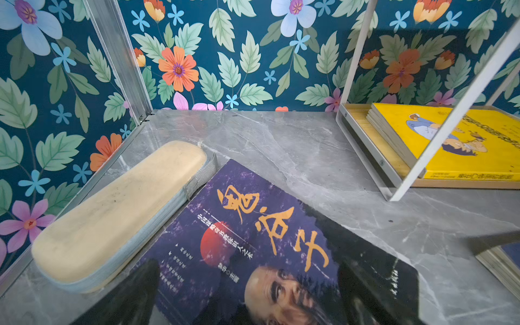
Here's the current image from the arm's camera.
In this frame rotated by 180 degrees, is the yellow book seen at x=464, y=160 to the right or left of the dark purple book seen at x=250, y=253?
left
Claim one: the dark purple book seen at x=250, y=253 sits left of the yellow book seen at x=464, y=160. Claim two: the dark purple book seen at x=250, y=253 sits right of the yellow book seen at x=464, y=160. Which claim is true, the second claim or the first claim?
the first claim
